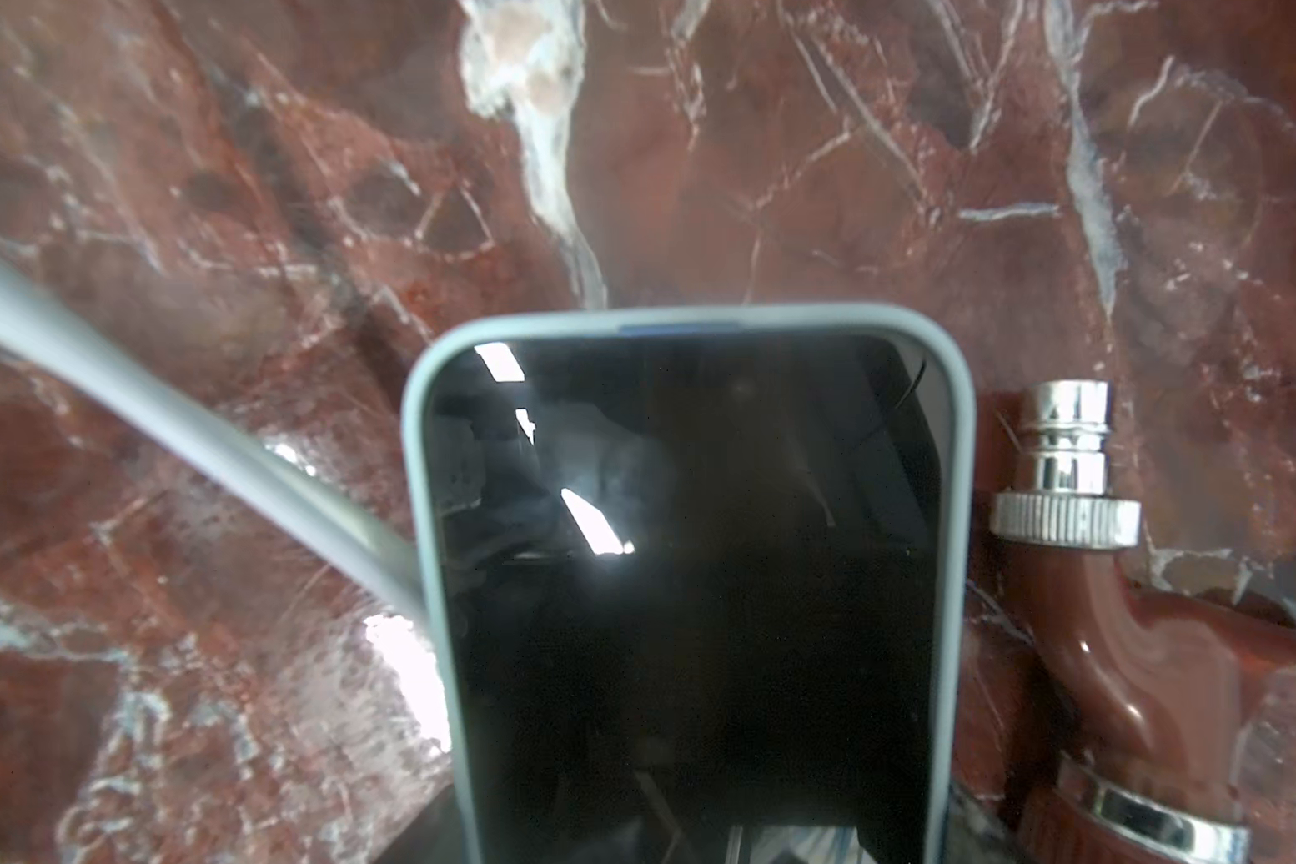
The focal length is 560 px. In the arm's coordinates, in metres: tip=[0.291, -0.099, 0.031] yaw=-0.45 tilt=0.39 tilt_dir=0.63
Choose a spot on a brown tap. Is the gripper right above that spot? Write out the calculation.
Brown tap: at (1170, 670)
Spot straight below the gripper: (699, 801)
Offset right in the image ~ 0.086 m
Offset up in the image ~ 0.017 m
Image right, in the arm's axes = (cos(yaw), sin(yaw)) = (cos(-0.45), sin(-0.45)) = (0.900, -0.435)
Image up, in the arm's axes = (-sin(yaw), cos(yaw)) = (0.435, 0.900)
Move = offset right * image right + offset up * image up = 0.086 * (0.900, -0.435) + 0.017 * (0.435, 0.900) = (0.085, -0.022) m
Target = tip + move = (0.291, -0.099) + (0.085, -0.022) = (0.376, -0.121) m
Length of the move = sqrt(0.085**2 + (-0.022)**2) = 0.088 m
Lined up (within 0.02 m)? 0.088 >= 0.02, so no
